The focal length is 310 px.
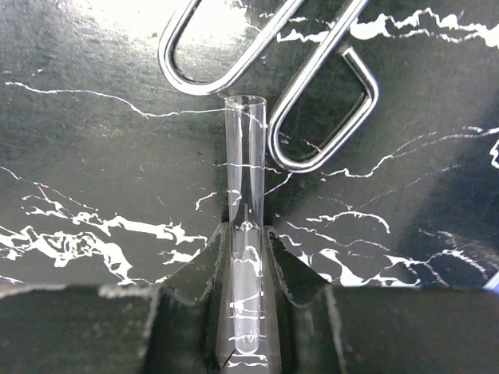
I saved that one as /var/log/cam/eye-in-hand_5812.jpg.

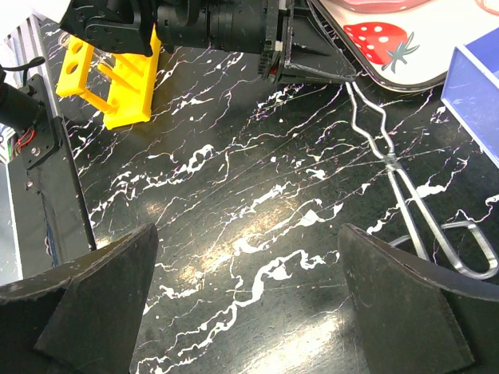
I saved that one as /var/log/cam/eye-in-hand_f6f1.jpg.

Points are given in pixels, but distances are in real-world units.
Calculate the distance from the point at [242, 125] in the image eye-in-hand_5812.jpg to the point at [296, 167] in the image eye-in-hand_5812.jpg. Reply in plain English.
The distance separating the point at [242, 125] in the image eye-in-hand_5812.jpg and the point at [296, 167] in the image eye-in-hand_5812.jpg is roughly 2.9 cm.
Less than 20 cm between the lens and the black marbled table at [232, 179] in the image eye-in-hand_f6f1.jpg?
No
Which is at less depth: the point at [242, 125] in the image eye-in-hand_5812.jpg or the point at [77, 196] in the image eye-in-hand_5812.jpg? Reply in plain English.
Weighing the point at [242, 125] in the image eye-in-hand_5812.jpg against the point at [77, 196] in the image eye-in-hand_5812.jpg for camera distance, the nearer is the point at [242, 125] in the image eye-in-hand_5812.jpg.
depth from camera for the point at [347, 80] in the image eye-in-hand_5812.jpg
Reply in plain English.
From the lens, the point at [347, 80] in the image eye-in-hand_5812.jpg is about 11.5 cm away.
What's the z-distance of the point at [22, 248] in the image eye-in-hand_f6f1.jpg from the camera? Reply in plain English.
The distance from the camera to the point at [22, 248] in the image eye-in-hand_f6f1.jpg is 45.8 cm.
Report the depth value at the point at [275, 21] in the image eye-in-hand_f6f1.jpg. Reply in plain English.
Looking through the camera, the point at [275, 21] in the image eye-in-hand_f6f1.jpg is about 28.9 cm away.
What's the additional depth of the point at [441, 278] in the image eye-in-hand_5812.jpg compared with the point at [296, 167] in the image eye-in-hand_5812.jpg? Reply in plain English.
The range offset of the point at [441, 278] in the image eye-in-hand_5812.jpg beyond the point at [296, 167] in the image eye-in-hand_5812.jpg is 2.9 cm.
